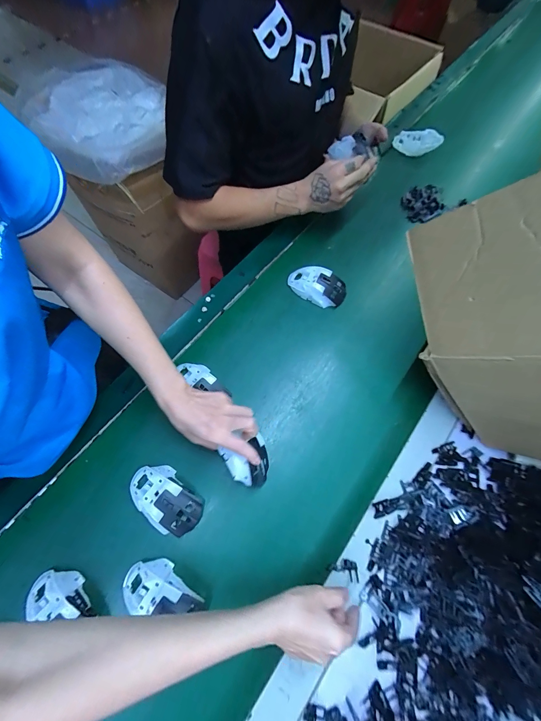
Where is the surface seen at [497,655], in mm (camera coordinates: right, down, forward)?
(283, 368, 364)

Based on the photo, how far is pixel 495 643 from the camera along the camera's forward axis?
366mm

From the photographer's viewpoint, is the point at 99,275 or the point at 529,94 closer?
the point at 99,275

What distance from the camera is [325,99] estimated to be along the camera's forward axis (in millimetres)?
529

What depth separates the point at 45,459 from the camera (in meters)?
0.381

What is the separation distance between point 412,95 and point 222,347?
2.871 feet

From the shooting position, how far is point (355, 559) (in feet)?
1.358

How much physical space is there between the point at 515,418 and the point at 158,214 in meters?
1.213

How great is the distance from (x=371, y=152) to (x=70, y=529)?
2.660 feet

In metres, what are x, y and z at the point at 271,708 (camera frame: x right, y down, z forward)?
(0.001, 0.429, 0.360)

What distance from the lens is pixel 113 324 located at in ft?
1.159

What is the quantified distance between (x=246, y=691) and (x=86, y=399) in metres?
0.552

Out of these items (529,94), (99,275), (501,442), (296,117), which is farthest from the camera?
(529,94)

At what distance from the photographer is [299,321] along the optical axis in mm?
576

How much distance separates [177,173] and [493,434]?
0.641 m

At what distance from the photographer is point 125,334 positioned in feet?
1.185

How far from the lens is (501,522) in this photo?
0.415m

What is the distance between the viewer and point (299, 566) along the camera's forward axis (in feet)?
1.370

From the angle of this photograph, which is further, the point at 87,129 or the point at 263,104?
the point at 87,129

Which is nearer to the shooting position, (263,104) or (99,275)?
(99,275)

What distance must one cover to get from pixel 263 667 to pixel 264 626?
357 mm

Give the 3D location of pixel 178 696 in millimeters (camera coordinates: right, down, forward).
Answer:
(-154, 560, 487)

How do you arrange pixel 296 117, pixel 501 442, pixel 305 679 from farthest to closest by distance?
1. pixel 296 117
2. pixel 501 442
3. pixel 305 679
